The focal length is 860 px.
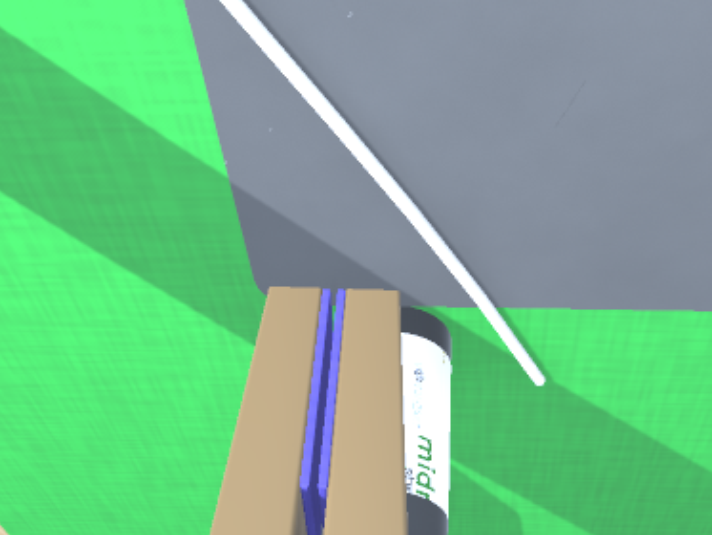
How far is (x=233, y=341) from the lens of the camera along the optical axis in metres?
0.411

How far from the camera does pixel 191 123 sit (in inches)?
12.36

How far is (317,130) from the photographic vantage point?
1.014 feet

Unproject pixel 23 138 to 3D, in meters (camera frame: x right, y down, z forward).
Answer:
(-0.125, -0.049, 0.327)

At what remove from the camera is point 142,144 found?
324 mm

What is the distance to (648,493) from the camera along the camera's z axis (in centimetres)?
48.6

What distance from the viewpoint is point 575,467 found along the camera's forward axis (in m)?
0.471

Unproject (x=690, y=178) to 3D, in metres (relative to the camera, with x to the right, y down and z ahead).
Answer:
(0.123, -0.033, 0.309)

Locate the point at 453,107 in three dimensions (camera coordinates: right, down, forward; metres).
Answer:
(0.034, -0.056, 0.296)

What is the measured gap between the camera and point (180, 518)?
558 mm

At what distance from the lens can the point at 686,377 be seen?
1.317ft

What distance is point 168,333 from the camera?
0.411 meters
